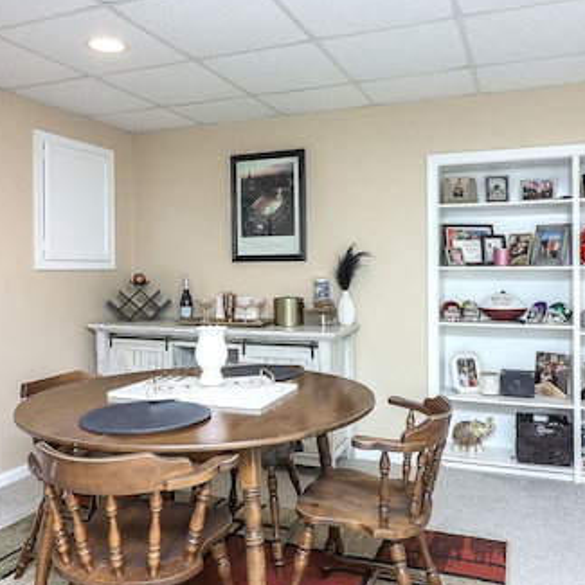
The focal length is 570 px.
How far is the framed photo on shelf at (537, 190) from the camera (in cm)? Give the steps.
Edges: (520, 190), (554, 188)
Actual span ≈ 22.0 cm
Span in the image = √((554 - 520)² + (190 - 188)²) = 34 px
Depth = focal length · actual span / span in the image = 570 · 22.0 / 34 = 368.8 cm
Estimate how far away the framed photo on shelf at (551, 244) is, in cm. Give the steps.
Edges: (551, 223), (551, 266)
Actual span ≈ 27.1 cm
Span in the image = 266 - 223 = 43 px
Depth = focal length · actual span / span in the image = 570 · 27.1 / 43 = 359.2 cm
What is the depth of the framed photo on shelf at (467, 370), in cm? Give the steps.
Edges: (465, 352), (465, 393)
Actual span ≈ 28.3 cm
Span in the image = 393 - 352 = 41 px
Depth = focal length · actual span / span in the image = 570 · 28.3 / 41 = 393.4 cm
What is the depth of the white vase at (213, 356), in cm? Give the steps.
Edges: (211, 325), (211, 386)
Actual span ≈ 24.7 cm
Span in the image = 386 - 325 = 61 px
Depth = focal length · actual span / span in the image = 570 · 24.7 / 61 = 230.8 cm
